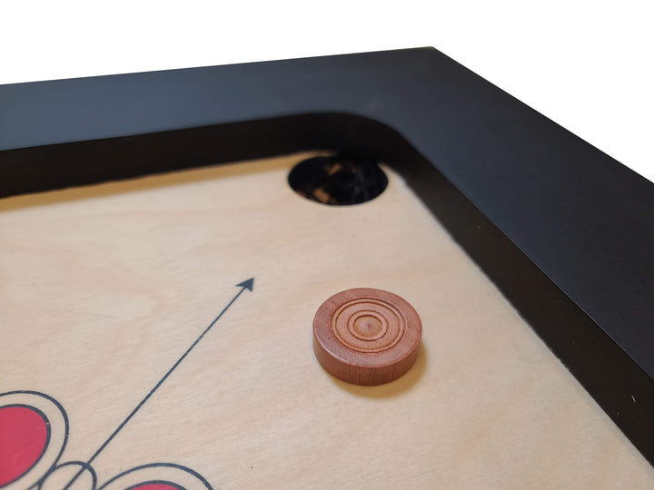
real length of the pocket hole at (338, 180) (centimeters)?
At its longest, the pocket hole at (338, 180) measures roughly 4.3 cm.
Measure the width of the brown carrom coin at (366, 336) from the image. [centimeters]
Edge to edge, the brown carrom coin at (366, 336) spans 3.3 cm.
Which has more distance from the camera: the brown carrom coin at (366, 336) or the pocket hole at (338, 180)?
Of the pocket hole at (338, 180) and the brown carrom coin at (366, 336), the camera is farther from the pocket hole.
